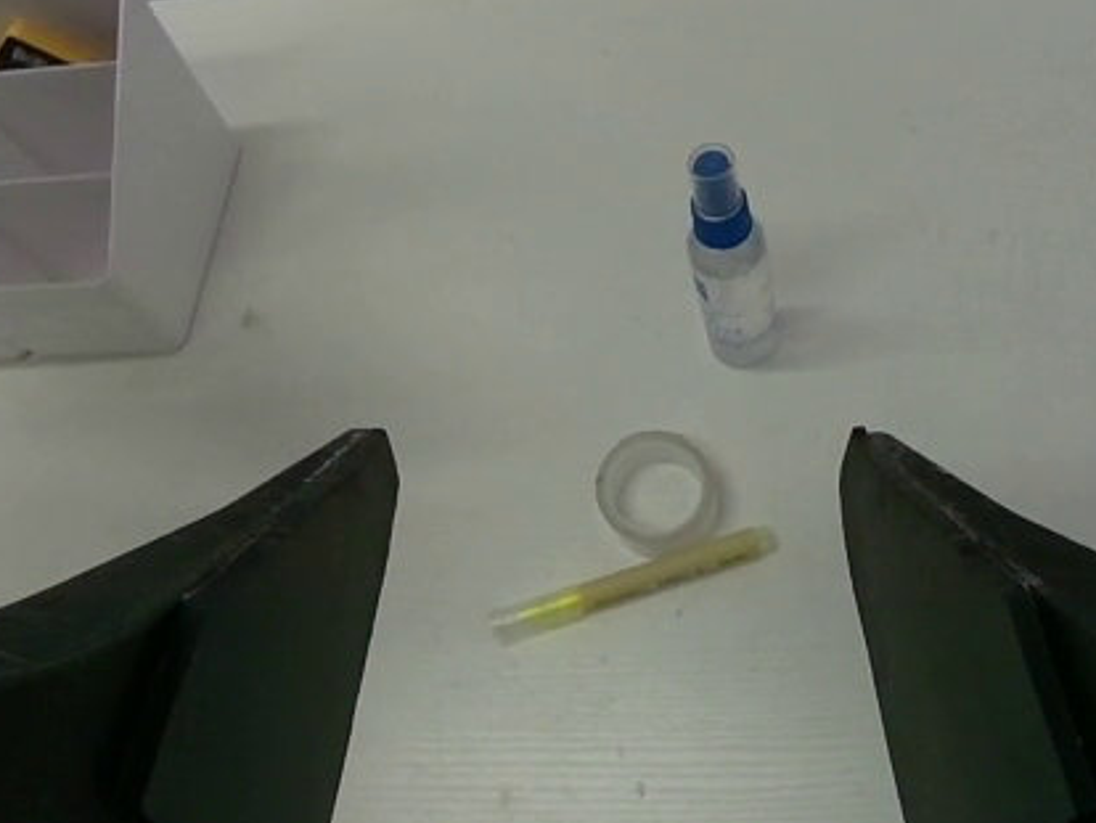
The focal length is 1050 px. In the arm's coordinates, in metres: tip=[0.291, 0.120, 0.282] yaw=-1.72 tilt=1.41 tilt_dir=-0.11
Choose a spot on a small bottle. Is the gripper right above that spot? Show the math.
Small bottle: at (729, 244)
Spot straight below the gripper: (765, 759)
Gap right in the image: about 0.005 m, ignoring height (the point only appears left of the landing spot because of the viewpoint)
Gap up in the image: about 0.170 m
Image right, in the arm's axes = (cos(yaw), sin(yaw)) = (cos(-1.72), sin(-1.72)) = (-0.149, -0.989)
Image up, in the arm's axes = (-sin(yaw), cos(yaw)) = (0.989, -0.149)
Move = gap right * image right + gap up * image up = 0.005 * (-0.149, -0.989) + 0.170 * (0.989, -0.149) = (0.167, -0.030) m
Goal = tip + move = (0.291, 0.120) + (0.167, -0.030) = (0.458, 0.090) m
Distance to move = sqrt(0.167^2 + (-0.030)^2) = 0.170 m
Lined up (within 0.02 m)? 0.170 >= 0.02, so no
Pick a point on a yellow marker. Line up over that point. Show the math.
Yellow marker: at (570, 604)
Spot straight below the gripper: (765, 759)
Gap right in the image: about -0.076 m
Gap up in the image: about 0.060 m
Image right, in the arm's axes = (cos(yaw), sin(yaw)) = (cos(-1.72), sin(-1.72)) = (-0.149, -0.989)
Image up, in the arm's axes = (-sin(yaw), cos(yaw)) = (0.989, -0.149)
Move = gap right * image right + gap up * image up = -0.076 * (-0.149, -0.989) + 0.060 * (0.989, -0.149) = (0.071, 0.066) m
Goal = tip + move = (0.291, 0.120) + (0.071, 0.066) = (0.362, 0.186) m
Distance to move = sqrt(0.071^2 + 0.066^2) = 0.097 m
Lined up already (within 0.02 m)? 0.097 >= 0.02, so no
